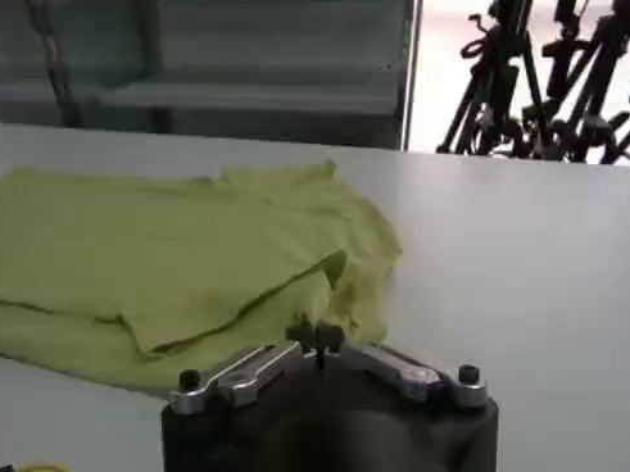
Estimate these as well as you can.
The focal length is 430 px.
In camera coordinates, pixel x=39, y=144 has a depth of 69.3cm.
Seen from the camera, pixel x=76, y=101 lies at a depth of 122.8cm.
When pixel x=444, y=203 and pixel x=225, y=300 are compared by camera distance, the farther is pixel x=444, y=203.
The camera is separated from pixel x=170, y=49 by 153.6cm.
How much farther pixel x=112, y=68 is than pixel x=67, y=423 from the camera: 111.7cm.
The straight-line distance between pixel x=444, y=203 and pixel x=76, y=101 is 118.1cm.
